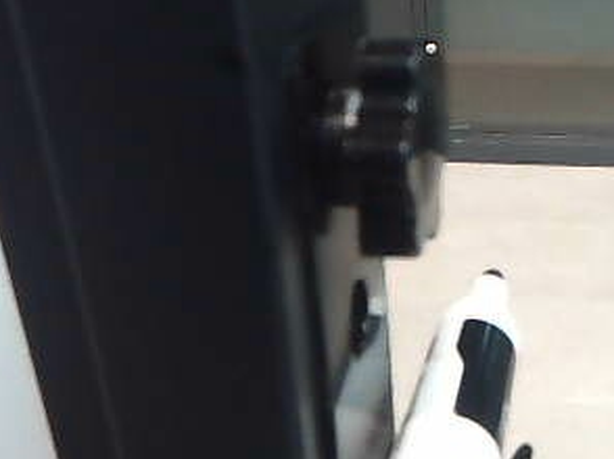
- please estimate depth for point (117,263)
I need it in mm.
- 91 millimeters or so.
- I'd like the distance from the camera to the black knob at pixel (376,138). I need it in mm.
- The depth is 87 millimeters.
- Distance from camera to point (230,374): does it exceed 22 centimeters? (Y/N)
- N
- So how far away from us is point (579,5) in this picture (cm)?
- It's 199.3 centimeters away.
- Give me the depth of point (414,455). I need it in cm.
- The depth is 11.9 centimeters.
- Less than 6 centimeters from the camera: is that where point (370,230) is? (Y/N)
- N
